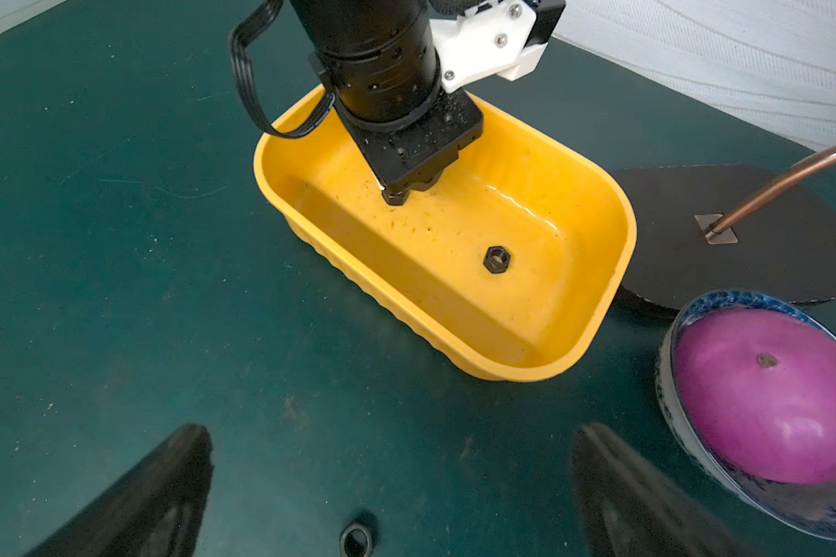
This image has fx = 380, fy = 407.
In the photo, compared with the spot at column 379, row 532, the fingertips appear higher.
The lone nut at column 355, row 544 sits 7 inches from the gripper's fingertips.
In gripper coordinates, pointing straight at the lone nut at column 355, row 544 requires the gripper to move down.
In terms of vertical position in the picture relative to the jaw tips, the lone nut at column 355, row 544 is further down.
